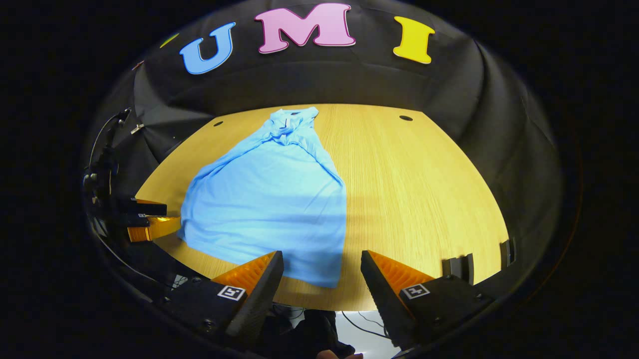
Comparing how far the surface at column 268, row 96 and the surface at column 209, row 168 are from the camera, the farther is the surface at column 268, row 96.
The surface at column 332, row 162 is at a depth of 310 mm.
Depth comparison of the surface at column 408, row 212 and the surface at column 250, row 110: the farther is the surface at column 250, row 110.
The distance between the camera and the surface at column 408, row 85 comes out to 463 mm.
